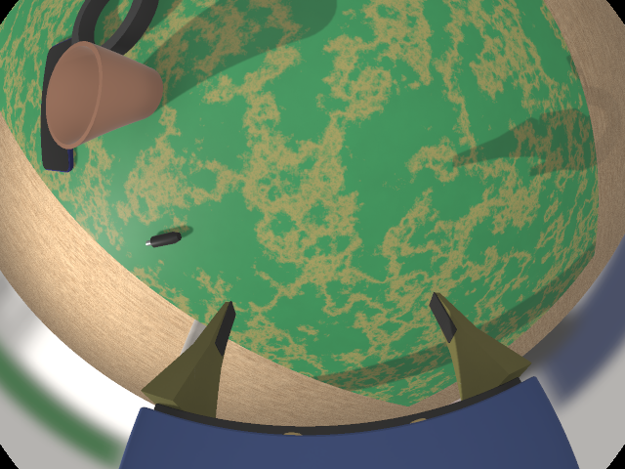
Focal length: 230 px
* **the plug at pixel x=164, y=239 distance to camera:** 19.6 centimeters
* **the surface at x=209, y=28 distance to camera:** 12.2 centimeters
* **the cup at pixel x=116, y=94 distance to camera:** 8.7 centimeters
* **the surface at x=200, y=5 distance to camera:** 10.9 centimeters
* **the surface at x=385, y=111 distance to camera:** 16.2 centimeters
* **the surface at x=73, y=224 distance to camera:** 101.8 centimeters
